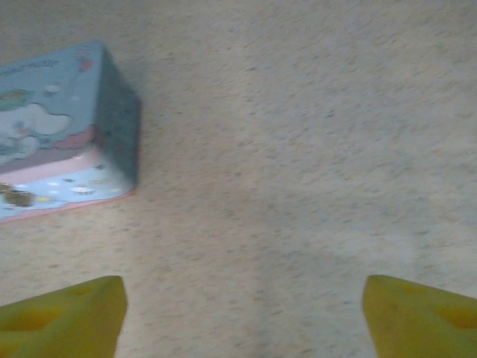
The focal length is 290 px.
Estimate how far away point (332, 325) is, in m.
0.20
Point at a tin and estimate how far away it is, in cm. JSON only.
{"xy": [60, 135], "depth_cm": 21.8}
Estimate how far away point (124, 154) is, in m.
0.26
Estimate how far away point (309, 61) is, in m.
0.31
